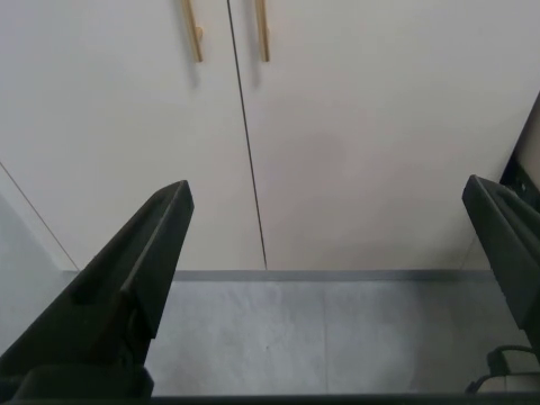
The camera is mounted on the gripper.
If I'm looking through this camera, how far away is the point at (422, 380), in cm? Roughly is fine. Leave out the unit.

71

How far does the camera sit from the point at (389, 82), in cm? Roughly is fine. Leave out the unit.

48

Give an estimate of the distance between the point at (395, 384) and the point at (389, 82). Give it in cm. Roughly is fine. Leave out the unit.

59

When you look at this picture and think about how far things are from the camera, which would you say is nearer, the point at (395, 384) or the point at (50, 88)?

point at (50, 88)

need distance the point at (390, 288) to the point at (422, 380)
Give it in cm. Roughly is fine. Leave out the unit.

23

Which one is deeper in the image, the point at (483, 131) or the point at (390, 288)?

point at (390, 288)

How far do you reckon the point at (50, 88) is from the point at (237, 164), in cm? Roughly is fine. Leave out the unit.

27

